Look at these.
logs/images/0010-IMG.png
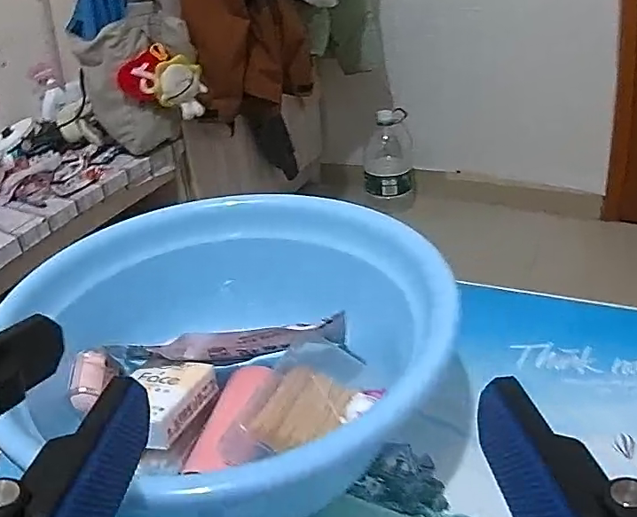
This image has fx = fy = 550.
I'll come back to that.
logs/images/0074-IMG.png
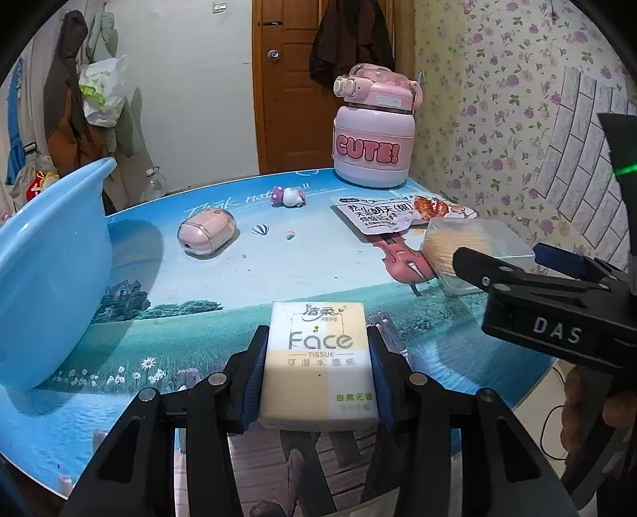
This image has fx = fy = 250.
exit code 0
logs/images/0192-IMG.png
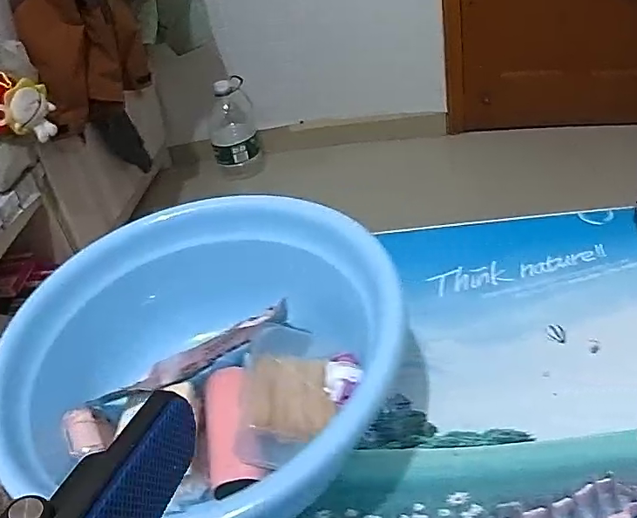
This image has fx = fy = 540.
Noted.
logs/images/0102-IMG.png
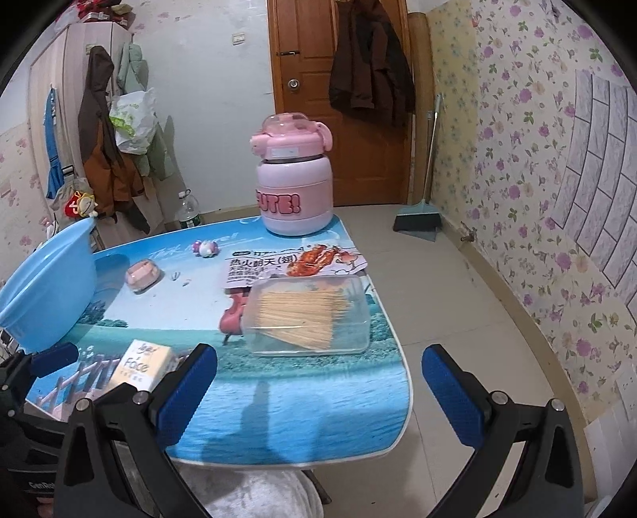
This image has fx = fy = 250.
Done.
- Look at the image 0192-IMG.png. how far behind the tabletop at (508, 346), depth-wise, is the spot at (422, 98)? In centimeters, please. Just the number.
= 134.2
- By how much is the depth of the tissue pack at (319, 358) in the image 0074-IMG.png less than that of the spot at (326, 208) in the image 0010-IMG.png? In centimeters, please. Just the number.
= 26.3
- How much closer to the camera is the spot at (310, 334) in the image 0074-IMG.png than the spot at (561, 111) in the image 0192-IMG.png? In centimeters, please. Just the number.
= 151.4
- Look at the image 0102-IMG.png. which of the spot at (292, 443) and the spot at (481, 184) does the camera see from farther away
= spot at (481, 184)
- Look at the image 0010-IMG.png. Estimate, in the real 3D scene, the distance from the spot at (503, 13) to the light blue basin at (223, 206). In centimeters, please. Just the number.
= 137.1
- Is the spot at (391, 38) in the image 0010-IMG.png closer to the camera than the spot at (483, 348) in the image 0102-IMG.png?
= no
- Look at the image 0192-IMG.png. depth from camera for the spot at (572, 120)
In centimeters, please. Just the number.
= 163.5
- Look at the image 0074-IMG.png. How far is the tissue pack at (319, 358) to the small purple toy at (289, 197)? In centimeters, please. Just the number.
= 18.1
